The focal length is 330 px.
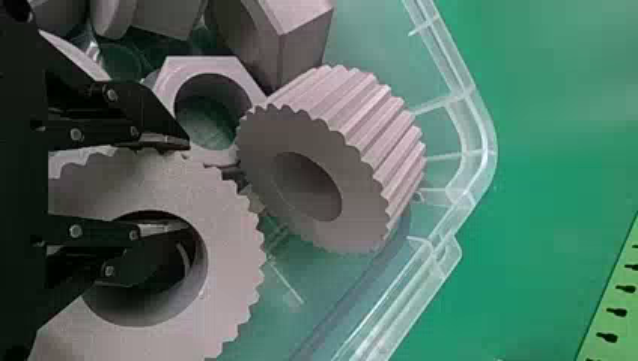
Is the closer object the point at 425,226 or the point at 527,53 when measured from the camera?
the point at 425,226

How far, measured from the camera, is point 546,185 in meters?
0.494

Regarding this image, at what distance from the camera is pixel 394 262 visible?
0.175 meters

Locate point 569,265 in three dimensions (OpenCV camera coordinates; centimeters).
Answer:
(39.4, 13.0, 50.8)

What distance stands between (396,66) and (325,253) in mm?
136

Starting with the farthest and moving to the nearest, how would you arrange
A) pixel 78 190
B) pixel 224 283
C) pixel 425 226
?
pixel 425 226
pixel 224 283
pixel 78 190

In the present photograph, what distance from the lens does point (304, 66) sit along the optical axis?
0.240 metres

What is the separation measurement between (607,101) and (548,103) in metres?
0.205

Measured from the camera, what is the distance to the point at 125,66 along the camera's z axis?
0.233m

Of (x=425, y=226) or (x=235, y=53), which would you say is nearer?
(x=425, y=226)

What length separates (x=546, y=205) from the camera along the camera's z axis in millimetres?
490

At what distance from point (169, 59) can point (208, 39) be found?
0.207ft

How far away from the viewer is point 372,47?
0.732 feet

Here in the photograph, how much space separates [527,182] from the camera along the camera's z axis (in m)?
0.470

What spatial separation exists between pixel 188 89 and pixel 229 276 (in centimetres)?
14.5

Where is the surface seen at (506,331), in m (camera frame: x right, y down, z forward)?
(0.245, 0.196, 0.424)

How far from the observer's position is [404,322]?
0.169m

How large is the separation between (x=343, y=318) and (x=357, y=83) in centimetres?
12.1

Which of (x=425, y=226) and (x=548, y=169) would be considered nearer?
(x=425, y=226)

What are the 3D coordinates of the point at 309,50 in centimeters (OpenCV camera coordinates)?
(-0.8, -9.4, 22.9)

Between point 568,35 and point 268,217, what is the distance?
621 mm

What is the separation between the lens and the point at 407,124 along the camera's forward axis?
0.577 feet

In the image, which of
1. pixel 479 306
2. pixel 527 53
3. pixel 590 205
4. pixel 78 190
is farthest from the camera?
pixel 590 205
